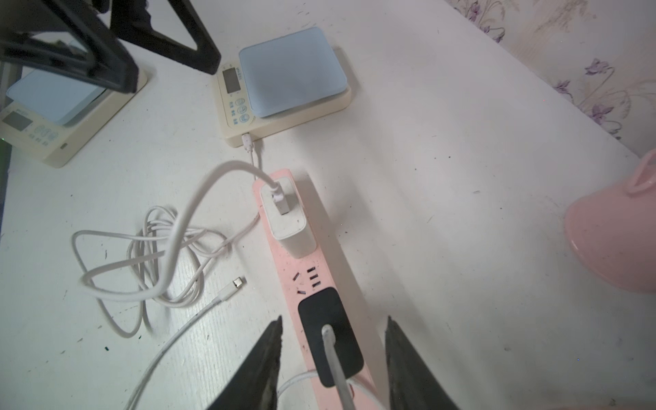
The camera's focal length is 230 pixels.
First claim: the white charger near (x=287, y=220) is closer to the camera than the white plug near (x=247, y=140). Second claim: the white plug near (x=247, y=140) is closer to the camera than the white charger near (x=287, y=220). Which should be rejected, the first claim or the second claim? the second claim
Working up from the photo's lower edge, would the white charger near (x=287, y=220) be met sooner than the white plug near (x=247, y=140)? yes
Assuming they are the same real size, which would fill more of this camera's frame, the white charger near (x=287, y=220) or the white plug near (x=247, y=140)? the white charger
